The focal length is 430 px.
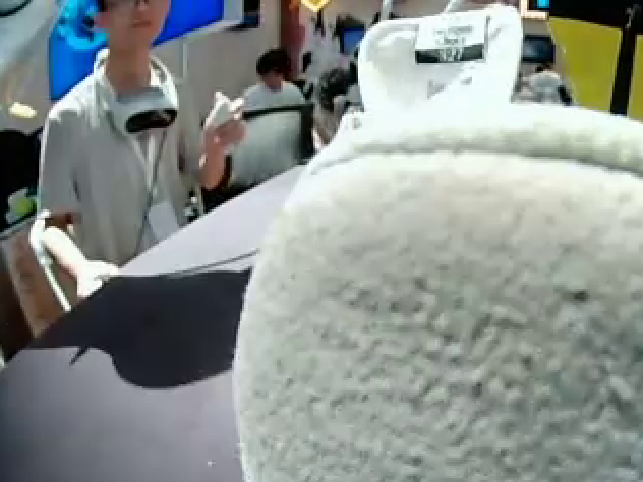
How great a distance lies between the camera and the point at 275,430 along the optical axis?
5.1cm

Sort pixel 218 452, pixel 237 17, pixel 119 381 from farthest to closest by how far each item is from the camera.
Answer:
pixel 237 17 → pixel 119 381 → pixel 218 452

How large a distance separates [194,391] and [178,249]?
27.5 cm

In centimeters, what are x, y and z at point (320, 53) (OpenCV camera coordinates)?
(-15.4, -207.7, 449.2)

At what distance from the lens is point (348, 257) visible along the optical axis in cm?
4.6

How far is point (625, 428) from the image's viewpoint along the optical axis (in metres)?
0.031

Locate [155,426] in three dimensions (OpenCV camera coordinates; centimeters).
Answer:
(-8.7, 8.1, 18.6)

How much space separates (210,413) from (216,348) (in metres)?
0.059

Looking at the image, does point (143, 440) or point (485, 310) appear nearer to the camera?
point (485, 310)

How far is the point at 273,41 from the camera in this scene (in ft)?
13.604

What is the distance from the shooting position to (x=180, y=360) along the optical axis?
23.8cm

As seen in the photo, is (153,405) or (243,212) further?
(243,212)

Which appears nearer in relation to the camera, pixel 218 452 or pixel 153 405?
pixel 218 452

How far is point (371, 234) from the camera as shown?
45 millimetres

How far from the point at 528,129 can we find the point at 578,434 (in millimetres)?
33

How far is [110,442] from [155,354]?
0.247 feet

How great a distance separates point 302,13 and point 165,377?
4935 millimetres

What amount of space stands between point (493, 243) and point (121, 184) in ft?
3.466

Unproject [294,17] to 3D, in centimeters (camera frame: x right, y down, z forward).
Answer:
(-49.0, -246.4, 430.7)

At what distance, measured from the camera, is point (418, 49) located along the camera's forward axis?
195 millimetres

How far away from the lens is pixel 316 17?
4499 mm

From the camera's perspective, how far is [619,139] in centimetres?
3.7

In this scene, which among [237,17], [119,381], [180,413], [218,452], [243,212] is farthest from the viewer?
[237,17]
